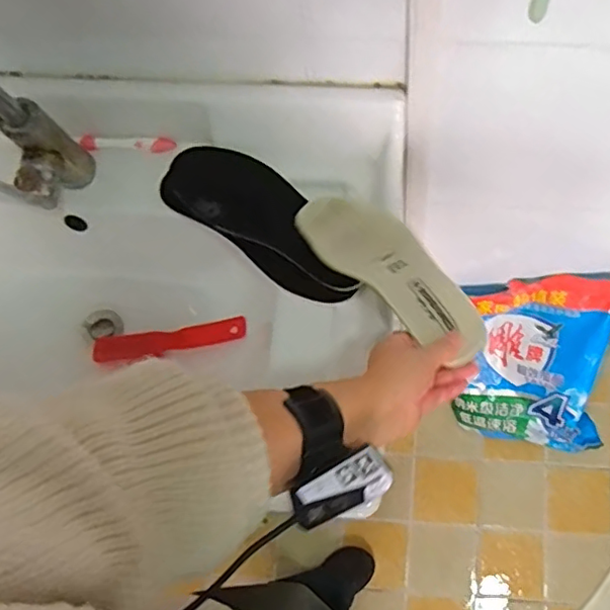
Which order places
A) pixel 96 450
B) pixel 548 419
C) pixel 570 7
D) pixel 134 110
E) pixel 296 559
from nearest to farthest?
1. pixel 96 450
2. pixel 570 7
3. pixel 134 110
4. pixel 548 419
5. pixel 296 559

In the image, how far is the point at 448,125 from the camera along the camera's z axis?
2.535 feet

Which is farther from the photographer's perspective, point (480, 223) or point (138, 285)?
point (480, 223)

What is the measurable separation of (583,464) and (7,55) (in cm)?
134.2

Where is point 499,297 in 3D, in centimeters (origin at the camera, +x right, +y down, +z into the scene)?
(40.4, -1.2, 118.7)

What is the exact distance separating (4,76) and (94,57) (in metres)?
0.122

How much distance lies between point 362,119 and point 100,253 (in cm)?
41.4

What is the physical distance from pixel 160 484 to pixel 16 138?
0.541m

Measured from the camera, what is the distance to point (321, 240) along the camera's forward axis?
0.672 m

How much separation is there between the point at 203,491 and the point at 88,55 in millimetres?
598

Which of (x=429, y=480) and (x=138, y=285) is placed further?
(x=429, y=480)

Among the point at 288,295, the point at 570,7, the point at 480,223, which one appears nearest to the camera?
the point at 570,7

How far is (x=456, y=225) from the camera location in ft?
3.307

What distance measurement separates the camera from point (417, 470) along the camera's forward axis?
137.8 cm

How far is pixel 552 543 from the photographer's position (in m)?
1.233

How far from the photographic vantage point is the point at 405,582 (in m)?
1.309

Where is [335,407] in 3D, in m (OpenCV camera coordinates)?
(0.024, 0.078, 0.433)

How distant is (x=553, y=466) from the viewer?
1326mm

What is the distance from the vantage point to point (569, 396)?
1184 mm

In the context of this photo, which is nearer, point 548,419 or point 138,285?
point 138,285

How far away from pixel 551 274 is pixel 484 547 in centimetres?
67.2

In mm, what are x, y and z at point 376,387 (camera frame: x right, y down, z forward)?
(59, 68, 466)

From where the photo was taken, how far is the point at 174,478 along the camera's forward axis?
341 mm
